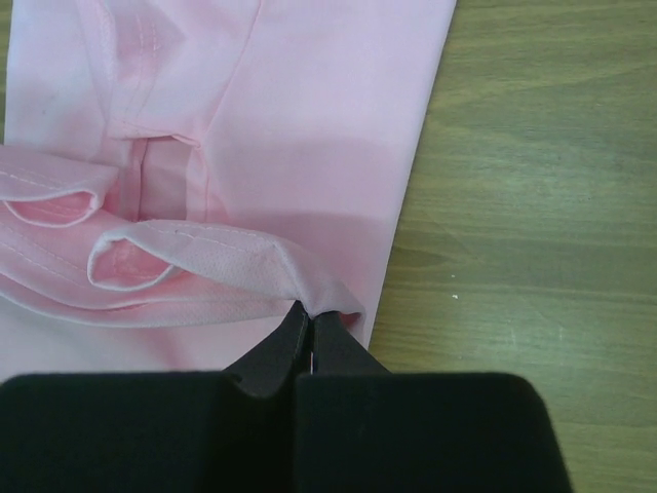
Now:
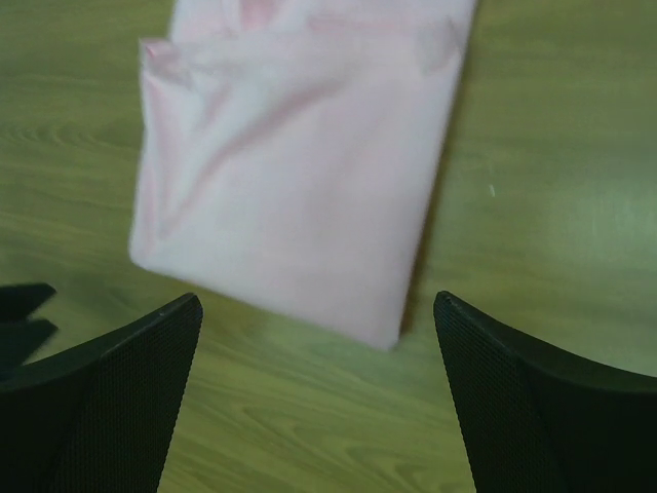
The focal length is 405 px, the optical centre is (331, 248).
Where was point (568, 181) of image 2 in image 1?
[535, 284]
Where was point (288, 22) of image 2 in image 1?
[179, 80]
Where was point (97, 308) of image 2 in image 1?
out of view
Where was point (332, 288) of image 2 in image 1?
hidden
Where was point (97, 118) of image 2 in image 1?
out of view
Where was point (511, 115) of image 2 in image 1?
[472, 212]
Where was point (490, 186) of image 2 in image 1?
[453, 290]
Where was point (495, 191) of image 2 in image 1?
[459, 296]
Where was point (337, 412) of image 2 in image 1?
out of view
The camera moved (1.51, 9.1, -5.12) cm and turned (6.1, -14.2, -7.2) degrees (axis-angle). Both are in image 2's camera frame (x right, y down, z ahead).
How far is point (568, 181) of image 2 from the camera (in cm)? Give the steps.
In image 1: (535, 284)
Lens distortion: small
Without the rotation = (535, 284) rotated by (-6.1, 14.2, 7.2) degrees = (678, 377)
Disparity in y = 377 - 181 = 196 px
Pixels from centre = 377 - 248 = 129 px
Depth = (focal length * move down - pixels from centre * move ahead) / disparity = (405 * 9.1 - 129 * (-5.12)) / 196 = (3685.5 - (-660.48)) / 196 = 4345.98 / 196 = 22.2 cm
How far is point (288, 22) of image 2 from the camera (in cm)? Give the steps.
In image 1: (179, 80)
Lens distortion: small
Without the rotation = (179, 80) rotated by (-6.1, 14.2, 7.2) degrees = (306, 126)
Disparity in y = 126 - 22 = 104 px
Pixels from centre = 126 - 248 = -122 px
Depth = (focal length * move down - pixels from centre * move ahead) / disparity = (405 * 9.1 - (-122) * (-5.12)) / 104 = (3685.5 - 624.64) / 104 = 3060.86 / 104 = 29.4 cm
